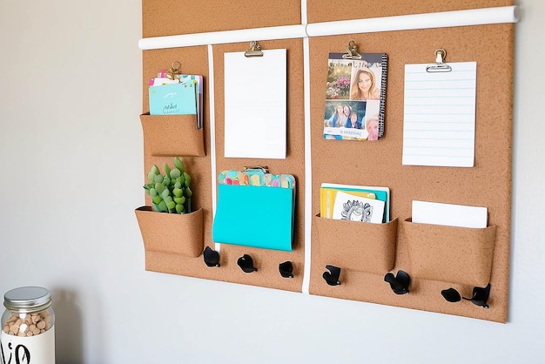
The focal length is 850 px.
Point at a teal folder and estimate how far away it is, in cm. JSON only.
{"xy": [254, 216], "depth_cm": 174.8}
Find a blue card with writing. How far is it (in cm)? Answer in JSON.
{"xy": [173, 99], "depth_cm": 182.8}
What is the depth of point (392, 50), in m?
1.612
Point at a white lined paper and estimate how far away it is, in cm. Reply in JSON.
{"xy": [440, 116], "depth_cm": 157.6}
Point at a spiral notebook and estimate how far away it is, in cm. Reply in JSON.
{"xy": [355, 97], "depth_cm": 163.2}
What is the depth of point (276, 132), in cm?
173.0
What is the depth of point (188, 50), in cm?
182.2
